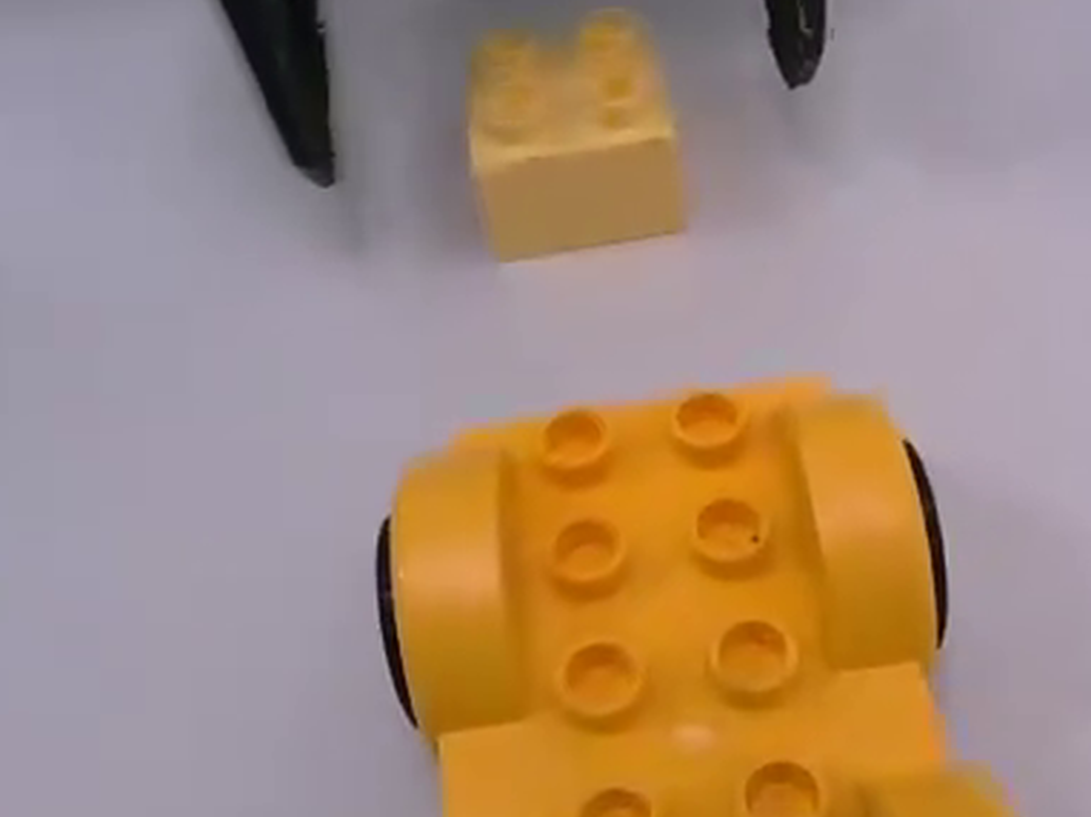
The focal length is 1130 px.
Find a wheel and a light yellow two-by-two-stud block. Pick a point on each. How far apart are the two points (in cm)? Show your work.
Wheel: pixel (386, 581), depth ~ 12.9 cm
Light yellow two-by-two-stud block: pixel (569, 129), depth ~ 17.5 cm
Offset across the image ~ 7.1 cm
Depth offset = 17.5 - 12.9 = 4.6 cm
Straight-line distance = sqrt(offset across the image**2 + depth offset**2) = sqrt(7.1**2 + 4.6**2) = 8.5 cm
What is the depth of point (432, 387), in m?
0.173
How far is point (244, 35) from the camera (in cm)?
16.1
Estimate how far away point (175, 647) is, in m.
0.149
